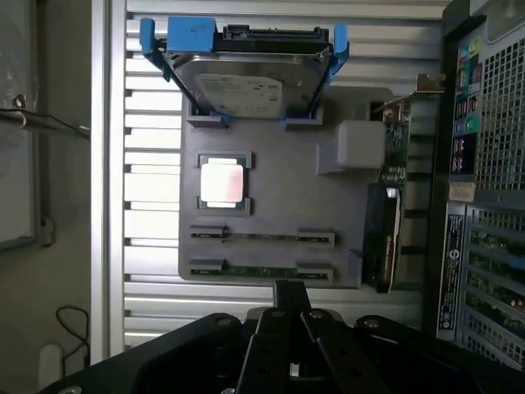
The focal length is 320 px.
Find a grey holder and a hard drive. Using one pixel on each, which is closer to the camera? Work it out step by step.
Grey holder: pixel (279, 205), depth ≈ 33.4 cm
Hard drive: pixel (247, 86), depth ≈ 22.9 cm
Compare the depths: 22.9 < 33.4
Closer to the camera: hard drive
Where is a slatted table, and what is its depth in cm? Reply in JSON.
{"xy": [148, 213], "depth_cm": 34.9}
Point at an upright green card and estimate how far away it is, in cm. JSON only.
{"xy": [392, 205], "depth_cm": 25.9}
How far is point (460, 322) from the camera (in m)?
0.318
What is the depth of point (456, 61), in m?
0.309
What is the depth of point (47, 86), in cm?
117.7
